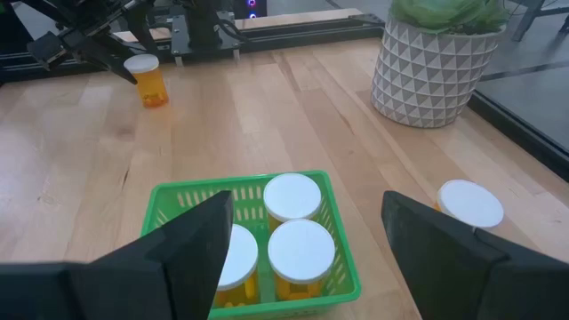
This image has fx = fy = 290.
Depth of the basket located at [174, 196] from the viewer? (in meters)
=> Looks like 0.251m.
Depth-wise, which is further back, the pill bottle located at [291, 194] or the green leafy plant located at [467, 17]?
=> Farther: the green leafy plant
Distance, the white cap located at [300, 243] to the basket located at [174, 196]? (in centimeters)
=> Just about 12.3cm.
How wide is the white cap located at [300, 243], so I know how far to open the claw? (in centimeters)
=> About 4.4cm, judging by the image.
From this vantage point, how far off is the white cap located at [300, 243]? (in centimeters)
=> Depth: 19.3cm.
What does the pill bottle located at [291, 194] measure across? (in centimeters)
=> My estimate is 4.5cm.
